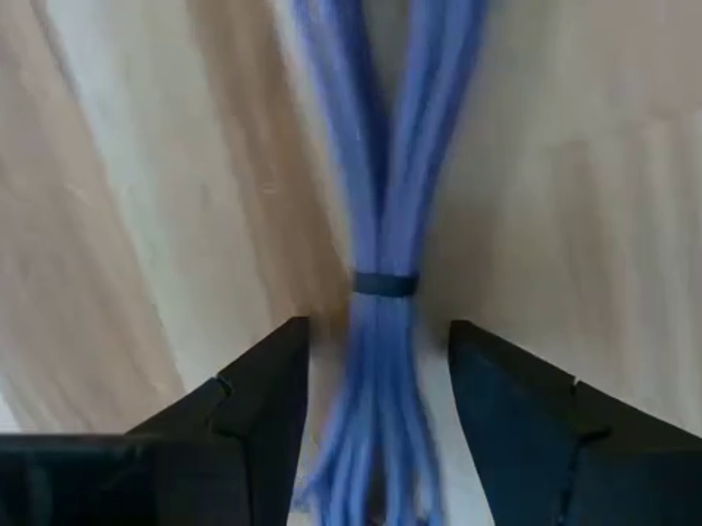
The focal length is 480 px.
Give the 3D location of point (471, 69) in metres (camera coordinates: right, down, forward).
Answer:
(0.024, -0.038, 0.095)

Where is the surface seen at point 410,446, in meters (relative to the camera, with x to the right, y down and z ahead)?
(0.014, 0.043, 0.110)

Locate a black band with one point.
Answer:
(386,282)

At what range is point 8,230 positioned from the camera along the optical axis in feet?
0.34

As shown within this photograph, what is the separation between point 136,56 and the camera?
95 millimetres

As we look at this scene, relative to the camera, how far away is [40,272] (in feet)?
0.34

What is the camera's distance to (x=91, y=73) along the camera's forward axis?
0.315 ft

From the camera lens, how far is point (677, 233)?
0.11m

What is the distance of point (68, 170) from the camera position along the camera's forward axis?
0.10m

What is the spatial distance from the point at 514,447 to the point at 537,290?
4.3 cm

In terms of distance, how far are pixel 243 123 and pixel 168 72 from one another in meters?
0.02

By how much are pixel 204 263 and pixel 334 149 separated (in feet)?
0.13

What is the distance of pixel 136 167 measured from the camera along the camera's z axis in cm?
10.0

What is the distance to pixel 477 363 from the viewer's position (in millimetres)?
89

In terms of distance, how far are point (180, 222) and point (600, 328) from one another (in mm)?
99
